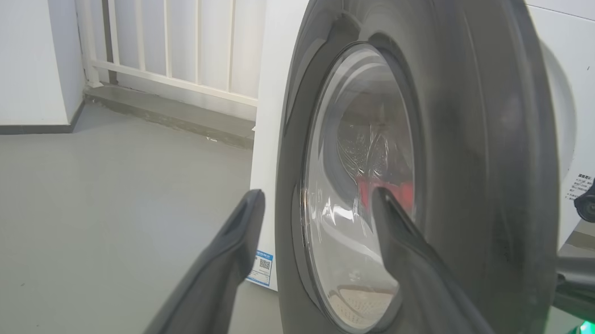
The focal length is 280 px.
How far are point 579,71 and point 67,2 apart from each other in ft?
6.854

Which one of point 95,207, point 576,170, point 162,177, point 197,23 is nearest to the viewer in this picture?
point 576,170

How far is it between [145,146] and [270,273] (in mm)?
1103

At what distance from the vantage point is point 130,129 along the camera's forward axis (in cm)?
161.2

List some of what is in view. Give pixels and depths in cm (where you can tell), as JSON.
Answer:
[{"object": "door", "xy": [466, 140]}, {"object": "white railing", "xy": [167, 22], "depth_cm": 153.9}]

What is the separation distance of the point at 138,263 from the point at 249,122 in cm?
104.0

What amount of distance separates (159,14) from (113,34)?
375mm

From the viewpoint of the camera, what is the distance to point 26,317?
589mm

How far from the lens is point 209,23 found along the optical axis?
147.5 cm

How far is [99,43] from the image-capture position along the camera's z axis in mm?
1773

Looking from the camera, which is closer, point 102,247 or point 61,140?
point 102,247

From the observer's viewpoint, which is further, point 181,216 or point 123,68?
point 123,68

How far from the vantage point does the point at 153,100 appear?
180.7cm

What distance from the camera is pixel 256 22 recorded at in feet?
4.577

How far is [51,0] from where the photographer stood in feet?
4.227

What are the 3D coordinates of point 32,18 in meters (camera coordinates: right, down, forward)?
(-1.169, -0.657, 1.249)

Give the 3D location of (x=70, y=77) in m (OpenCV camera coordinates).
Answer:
(-1.234, -0.487, 1.568)

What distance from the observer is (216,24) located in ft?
4.808
